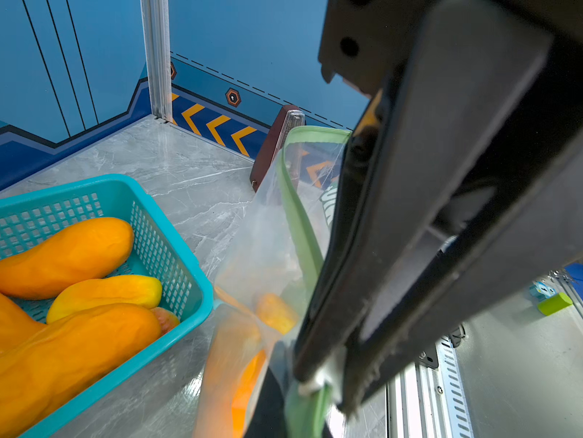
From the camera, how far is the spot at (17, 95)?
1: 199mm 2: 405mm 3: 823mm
2: 405mm

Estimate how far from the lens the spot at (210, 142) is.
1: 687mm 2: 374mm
1: 687mm

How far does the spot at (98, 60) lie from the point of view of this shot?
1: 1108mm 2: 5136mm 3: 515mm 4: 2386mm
3: 515mm

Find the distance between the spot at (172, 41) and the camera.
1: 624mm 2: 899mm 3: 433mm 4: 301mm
1: 624mm

